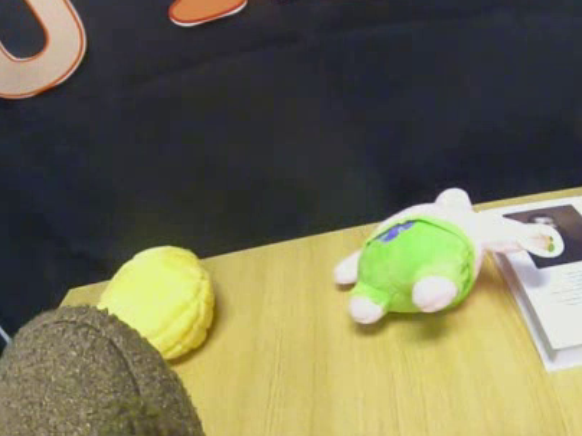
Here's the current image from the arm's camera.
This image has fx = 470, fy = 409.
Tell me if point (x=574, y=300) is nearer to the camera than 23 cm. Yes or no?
no
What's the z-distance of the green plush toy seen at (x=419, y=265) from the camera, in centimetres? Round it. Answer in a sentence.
The green plush toy seen at (x=419, y=265) sits about 44 cm away.
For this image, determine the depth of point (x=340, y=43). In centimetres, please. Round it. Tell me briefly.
Maybe 65 cm.
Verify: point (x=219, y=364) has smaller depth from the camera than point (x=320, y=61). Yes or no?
yes
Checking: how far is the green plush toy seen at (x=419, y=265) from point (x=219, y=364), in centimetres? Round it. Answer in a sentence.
I'd say 26 cm.
